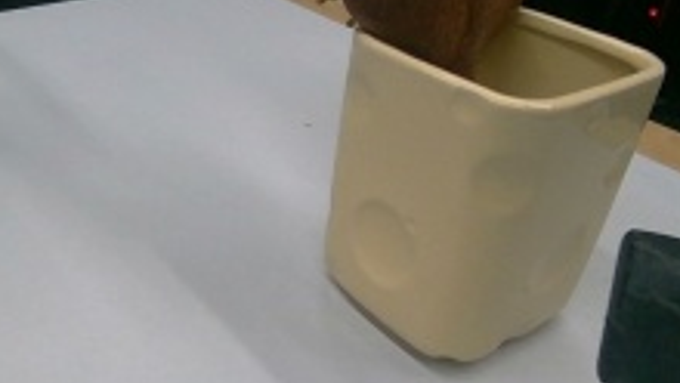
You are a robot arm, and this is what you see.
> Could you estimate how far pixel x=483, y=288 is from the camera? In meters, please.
Around 0.234 metres.
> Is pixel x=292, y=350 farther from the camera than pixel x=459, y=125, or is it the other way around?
Pixel x=292, y=350.
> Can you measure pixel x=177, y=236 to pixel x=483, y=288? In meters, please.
Around 0.143 metres.
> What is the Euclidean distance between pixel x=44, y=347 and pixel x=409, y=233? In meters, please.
Around 0.141 metres.
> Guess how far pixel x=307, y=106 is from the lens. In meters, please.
Around 0.439 metres.
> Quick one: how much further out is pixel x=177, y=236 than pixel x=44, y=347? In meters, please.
Around 0.068 metres.
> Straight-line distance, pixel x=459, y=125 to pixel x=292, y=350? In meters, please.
Around 0.107 metres.
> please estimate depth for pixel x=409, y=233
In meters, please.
Around 0.238 metres.
